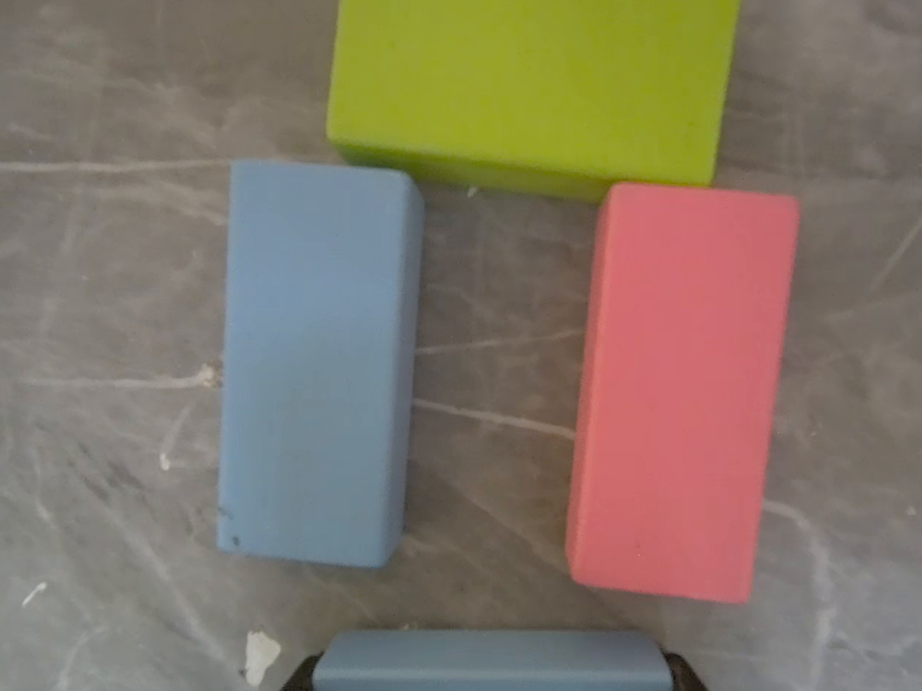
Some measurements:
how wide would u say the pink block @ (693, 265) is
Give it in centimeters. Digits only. 2.8
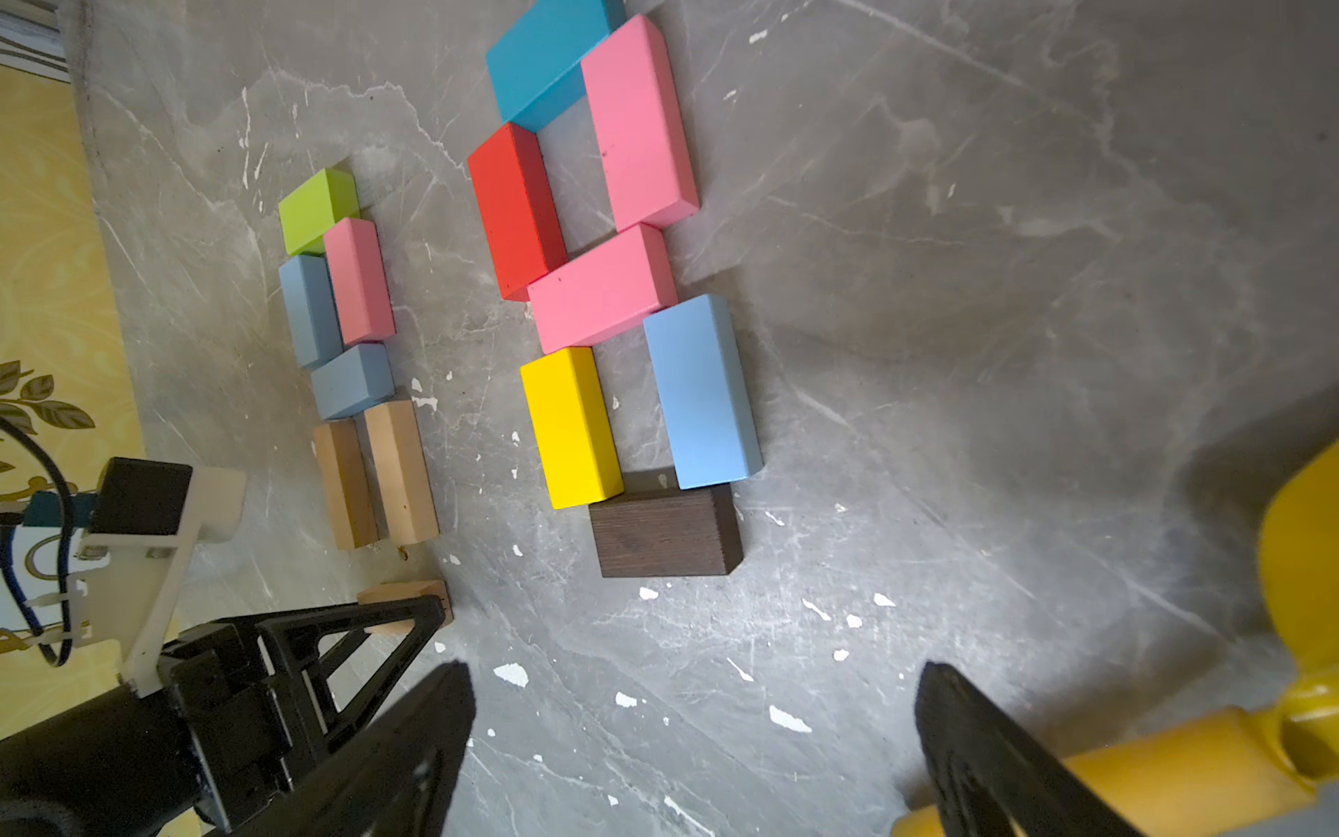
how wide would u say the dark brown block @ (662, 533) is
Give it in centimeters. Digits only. 3.1
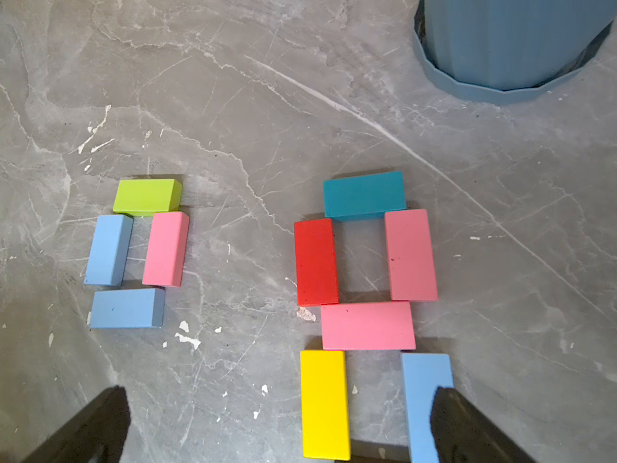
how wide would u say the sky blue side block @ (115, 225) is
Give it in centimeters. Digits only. 3.3
